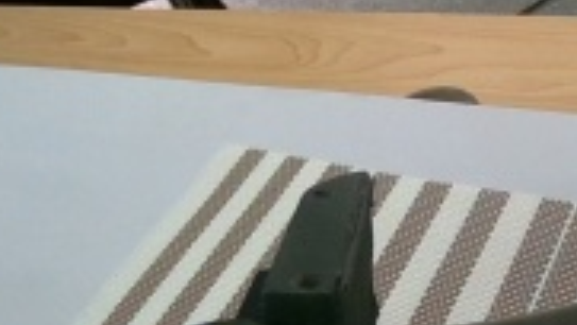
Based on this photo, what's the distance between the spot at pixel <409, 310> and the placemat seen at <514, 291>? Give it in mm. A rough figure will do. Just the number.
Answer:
33
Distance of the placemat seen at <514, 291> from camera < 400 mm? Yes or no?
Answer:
Yes.
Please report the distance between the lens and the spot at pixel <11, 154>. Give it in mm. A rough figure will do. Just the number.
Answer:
401
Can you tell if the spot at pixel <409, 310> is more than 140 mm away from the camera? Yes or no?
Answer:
Yes.
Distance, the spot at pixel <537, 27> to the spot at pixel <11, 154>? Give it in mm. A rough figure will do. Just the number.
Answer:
283
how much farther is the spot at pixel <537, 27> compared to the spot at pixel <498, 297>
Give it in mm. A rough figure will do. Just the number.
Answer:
130
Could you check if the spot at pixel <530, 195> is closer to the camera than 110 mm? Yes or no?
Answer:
No.
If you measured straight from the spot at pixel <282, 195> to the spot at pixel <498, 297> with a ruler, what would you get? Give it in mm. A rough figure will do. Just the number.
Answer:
106
